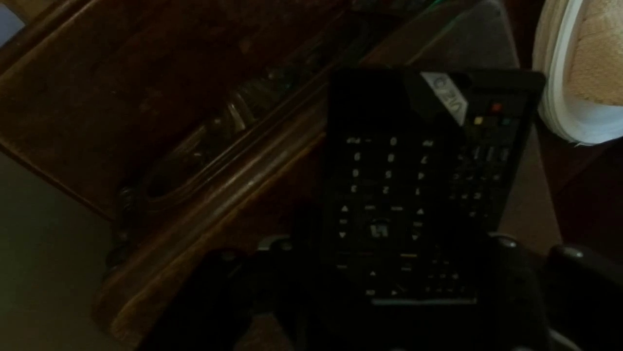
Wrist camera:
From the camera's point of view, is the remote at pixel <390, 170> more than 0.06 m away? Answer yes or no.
Yes.

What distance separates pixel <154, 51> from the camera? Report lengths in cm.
That's 21.7 cm.

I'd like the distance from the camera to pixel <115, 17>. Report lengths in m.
0.203 m, roughly.

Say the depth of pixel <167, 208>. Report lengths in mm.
I'd say 171 mm.

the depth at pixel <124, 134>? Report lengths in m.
Its depth is about 0.233 m.

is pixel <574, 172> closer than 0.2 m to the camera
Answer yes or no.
No.

